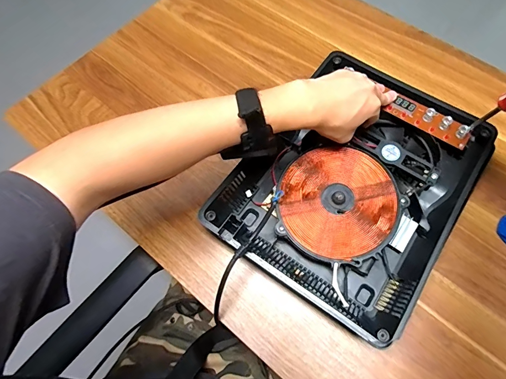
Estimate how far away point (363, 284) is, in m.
0.45
